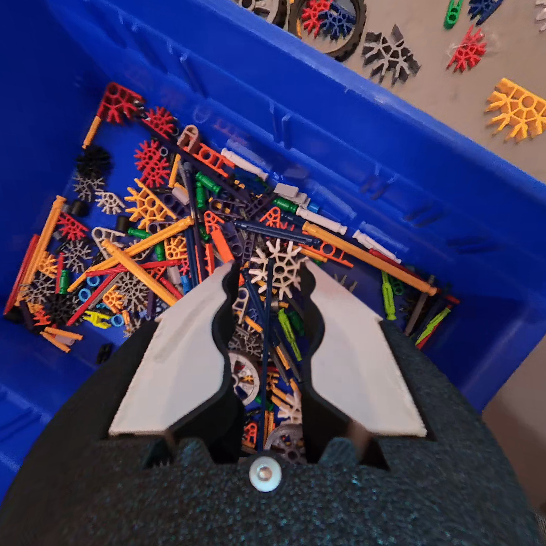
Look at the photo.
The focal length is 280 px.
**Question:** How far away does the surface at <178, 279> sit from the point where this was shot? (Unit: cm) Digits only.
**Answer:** 19.0

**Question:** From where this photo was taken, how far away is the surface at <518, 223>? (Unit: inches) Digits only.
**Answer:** 3.6

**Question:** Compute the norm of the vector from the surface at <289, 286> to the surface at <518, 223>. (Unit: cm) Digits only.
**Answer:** 11.4

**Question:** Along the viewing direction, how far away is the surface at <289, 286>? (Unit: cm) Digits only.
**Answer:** 18.0

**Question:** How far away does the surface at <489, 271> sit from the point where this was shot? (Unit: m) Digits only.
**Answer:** 0.128

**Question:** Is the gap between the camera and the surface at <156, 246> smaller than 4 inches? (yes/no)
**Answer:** no

